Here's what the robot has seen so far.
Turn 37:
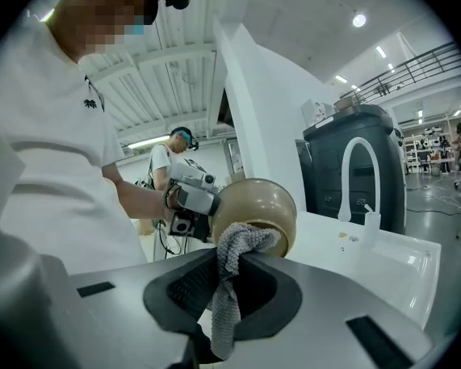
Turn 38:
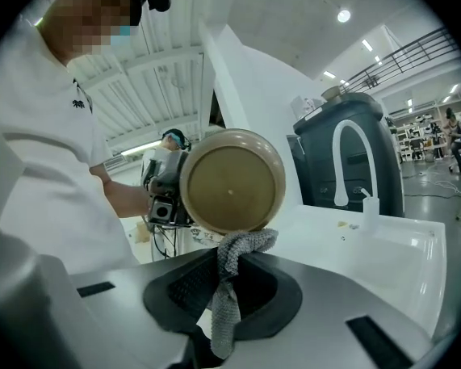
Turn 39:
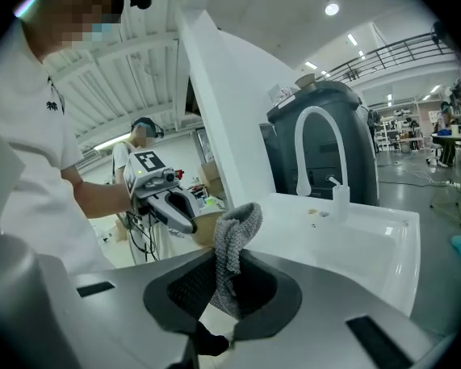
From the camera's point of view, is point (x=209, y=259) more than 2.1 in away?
yes
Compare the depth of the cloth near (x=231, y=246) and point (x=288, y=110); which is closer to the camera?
cloth near (x=231, y=246)
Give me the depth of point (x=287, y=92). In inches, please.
26.2
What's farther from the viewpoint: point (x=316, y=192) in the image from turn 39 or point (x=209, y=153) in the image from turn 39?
point (x=209, y=153) in the image from turn 39
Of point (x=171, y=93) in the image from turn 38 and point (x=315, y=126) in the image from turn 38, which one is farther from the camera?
point (x=171, y=93) in the image from turn 38
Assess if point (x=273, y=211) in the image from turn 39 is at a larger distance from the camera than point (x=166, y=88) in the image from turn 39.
no
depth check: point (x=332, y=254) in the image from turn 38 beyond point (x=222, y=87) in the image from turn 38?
no
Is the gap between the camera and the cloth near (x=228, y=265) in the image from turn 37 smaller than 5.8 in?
yes
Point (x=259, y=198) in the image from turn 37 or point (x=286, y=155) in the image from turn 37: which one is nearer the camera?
point (x=259, y=198) in the image from turn 37
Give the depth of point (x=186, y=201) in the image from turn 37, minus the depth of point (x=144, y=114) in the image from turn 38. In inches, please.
-69.5
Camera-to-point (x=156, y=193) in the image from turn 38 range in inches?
7.3
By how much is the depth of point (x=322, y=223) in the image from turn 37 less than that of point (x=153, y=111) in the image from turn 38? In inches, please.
55.9
